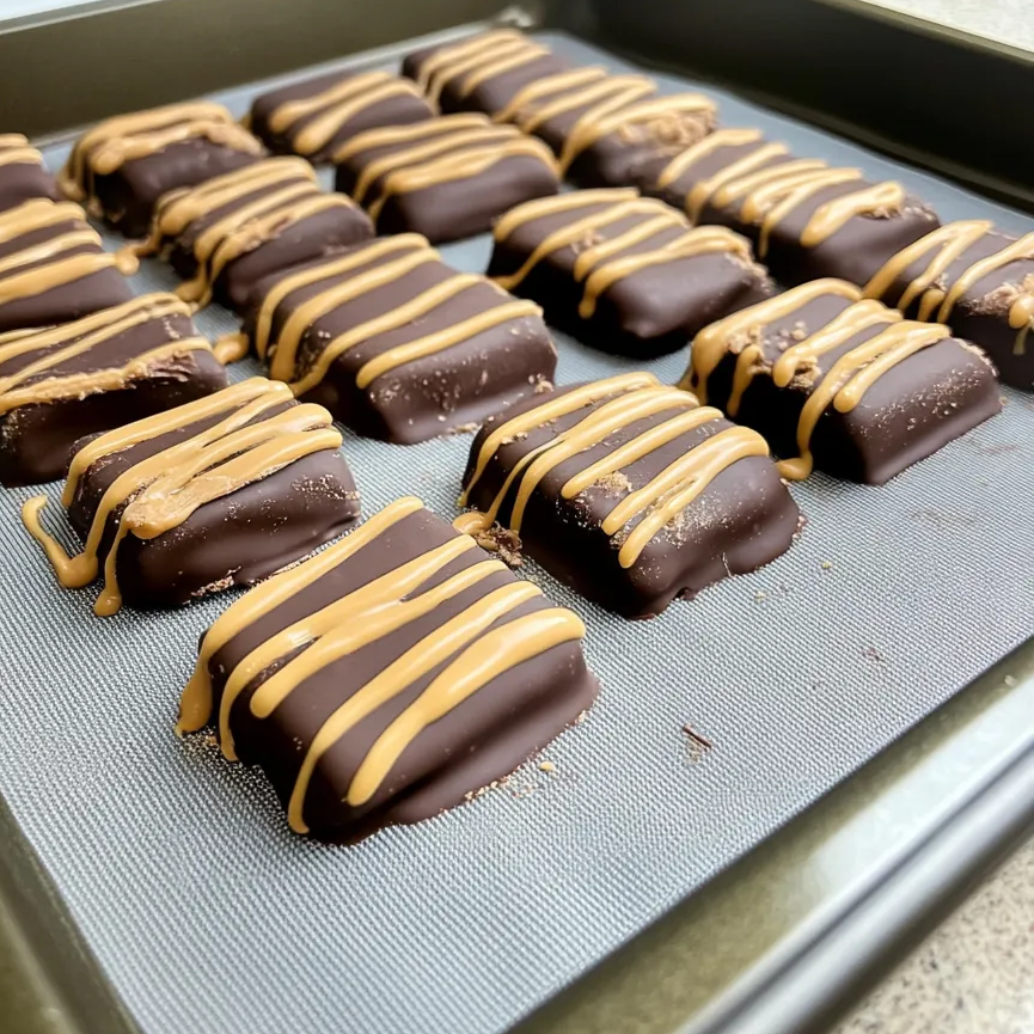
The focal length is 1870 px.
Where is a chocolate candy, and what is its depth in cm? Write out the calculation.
Pixel: (389, 674)
Edges: (179, 715), (580, 638)
Span in pixels = √((580 - 179)² + (715 - 638)²) = 408 px
Real span ≈ 5.3 cm
Depth = focal length × real span / span in pixels = 1870 × 5.3 / 408 = 24.3 cm
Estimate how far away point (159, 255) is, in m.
0.351
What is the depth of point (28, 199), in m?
0.341
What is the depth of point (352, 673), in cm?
24.0
